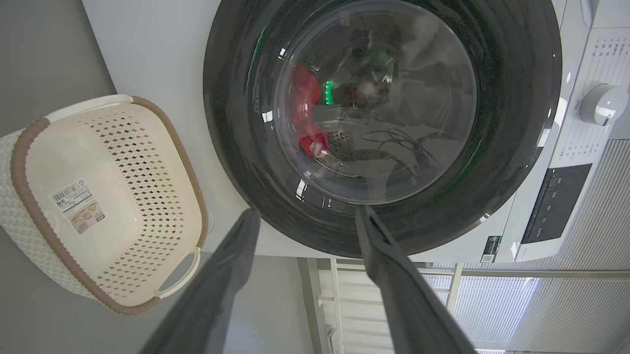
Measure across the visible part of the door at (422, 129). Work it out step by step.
Real size ≈ 43.4 cm
Endpoints: (209, 129), (543, 129)
Size in the image = 543 - 209 = 334 px
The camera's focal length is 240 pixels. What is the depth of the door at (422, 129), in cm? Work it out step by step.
Depth = focal length * real size / size in the image = 240 * 43.4 / 334 = 31.2 cm
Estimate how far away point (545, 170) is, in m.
0.34
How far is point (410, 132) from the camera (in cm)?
37.0
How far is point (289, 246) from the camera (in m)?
0.48
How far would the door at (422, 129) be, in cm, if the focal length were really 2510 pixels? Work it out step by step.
Depth = focal length * real size / size in the image = 2510 * 43.4 / 334 = 326.1 cm
